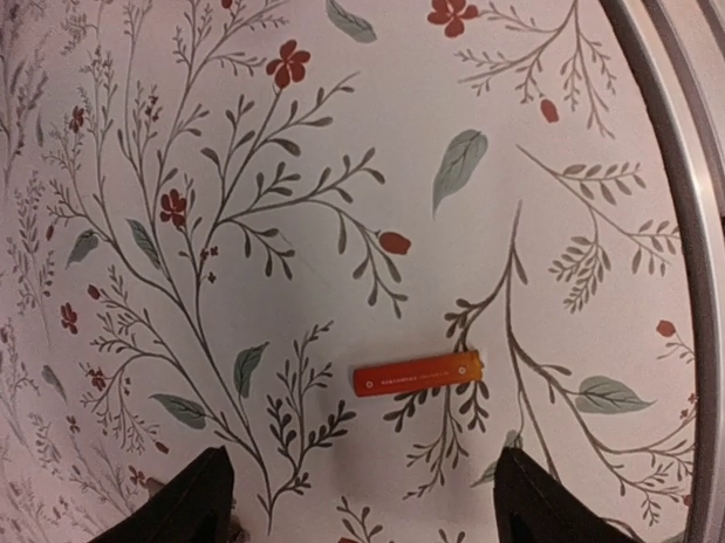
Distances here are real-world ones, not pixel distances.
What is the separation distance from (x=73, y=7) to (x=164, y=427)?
0.803 ft

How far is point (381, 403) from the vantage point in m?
0.139

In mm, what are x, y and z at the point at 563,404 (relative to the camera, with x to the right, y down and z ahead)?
(72, 47, 125)

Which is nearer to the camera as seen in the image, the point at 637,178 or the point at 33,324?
the point at 637,178

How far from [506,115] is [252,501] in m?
0.189

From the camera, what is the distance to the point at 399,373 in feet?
0.421

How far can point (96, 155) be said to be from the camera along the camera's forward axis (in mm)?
159

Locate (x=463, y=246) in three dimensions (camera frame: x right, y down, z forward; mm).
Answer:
(33, -8, 128)

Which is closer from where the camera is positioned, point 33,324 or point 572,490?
point 572,490

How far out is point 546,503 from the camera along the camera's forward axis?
65 millimetres

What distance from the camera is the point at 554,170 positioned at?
11.9 cm

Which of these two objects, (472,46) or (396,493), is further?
(396,493)

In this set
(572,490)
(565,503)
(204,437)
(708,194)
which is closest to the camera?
(565,503)

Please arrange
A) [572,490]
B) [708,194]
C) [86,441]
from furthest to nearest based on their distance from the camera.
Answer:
[86,441] → [572,490] → [708,194]

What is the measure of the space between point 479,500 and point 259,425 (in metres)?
0.094

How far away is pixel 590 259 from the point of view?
0.390ft

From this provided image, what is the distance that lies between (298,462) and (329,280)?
78 millimetres

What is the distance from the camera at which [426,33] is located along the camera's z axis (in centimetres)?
12.3

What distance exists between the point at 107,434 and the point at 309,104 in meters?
0.196

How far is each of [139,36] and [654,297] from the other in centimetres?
24.4

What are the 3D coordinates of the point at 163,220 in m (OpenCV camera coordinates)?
(-0.083, -0.021, 0.152)

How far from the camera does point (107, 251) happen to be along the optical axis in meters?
0.161

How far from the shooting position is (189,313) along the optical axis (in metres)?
0.153
